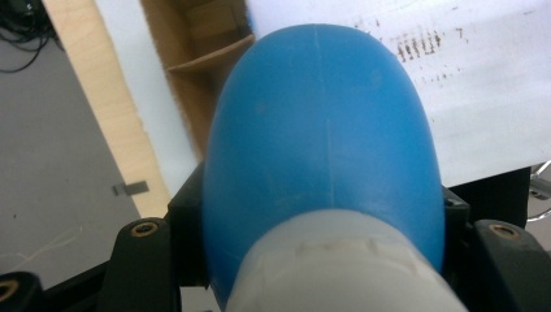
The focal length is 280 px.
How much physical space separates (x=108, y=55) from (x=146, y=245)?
19.88 inches

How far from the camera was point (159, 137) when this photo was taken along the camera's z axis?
48.4 centimetres

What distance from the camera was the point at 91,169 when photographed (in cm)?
120.2

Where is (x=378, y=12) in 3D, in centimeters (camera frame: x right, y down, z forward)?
(15.3, -21.4, 41.7)

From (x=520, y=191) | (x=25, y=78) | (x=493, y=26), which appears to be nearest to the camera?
(x=493, y=26)

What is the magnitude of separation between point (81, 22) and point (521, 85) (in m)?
0.705

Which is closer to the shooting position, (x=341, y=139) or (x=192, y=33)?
(x=341, y=139)

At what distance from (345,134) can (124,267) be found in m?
0.056

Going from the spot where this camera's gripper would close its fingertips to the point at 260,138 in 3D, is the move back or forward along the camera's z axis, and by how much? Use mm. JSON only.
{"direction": "back", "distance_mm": 45}

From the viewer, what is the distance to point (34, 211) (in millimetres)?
1258

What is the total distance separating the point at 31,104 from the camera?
1.151 metres

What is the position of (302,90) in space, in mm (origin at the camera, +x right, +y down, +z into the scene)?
(7, -16, 70)

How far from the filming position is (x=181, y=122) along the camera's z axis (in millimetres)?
476

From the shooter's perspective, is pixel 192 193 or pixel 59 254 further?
pixel 59 254

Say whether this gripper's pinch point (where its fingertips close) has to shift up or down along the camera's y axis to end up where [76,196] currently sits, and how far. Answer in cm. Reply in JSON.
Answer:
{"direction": "down", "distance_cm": 17.2}

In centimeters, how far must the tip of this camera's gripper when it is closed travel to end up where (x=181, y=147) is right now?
41.1

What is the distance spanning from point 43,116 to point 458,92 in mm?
1444

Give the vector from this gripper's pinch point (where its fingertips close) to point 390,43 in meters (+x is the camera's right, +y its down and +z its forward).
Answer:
(0.165, -0.179, 0.313)

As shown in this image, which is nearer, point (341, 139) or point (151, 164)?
point (341, 139)

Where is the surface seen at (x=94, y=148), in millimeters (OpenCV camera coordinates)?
(-765, -31, 1181)

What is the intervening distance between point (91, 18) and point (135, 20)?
0.255ft

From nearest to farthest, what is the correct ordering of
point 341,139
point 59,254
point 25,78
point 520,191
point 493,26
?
point 341,139 < point 493,26 < point 520,191 < point 25,78 < point 59,254

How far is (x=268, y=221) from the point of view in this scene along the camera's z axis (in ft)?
0.209

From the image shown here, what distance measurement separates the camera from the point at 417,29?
42.1 cm

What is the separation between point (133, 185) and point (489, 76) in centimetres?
62.6

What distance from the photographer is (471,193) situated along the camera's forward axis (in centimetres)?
49.5

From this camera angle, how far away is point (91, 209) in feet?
4.088
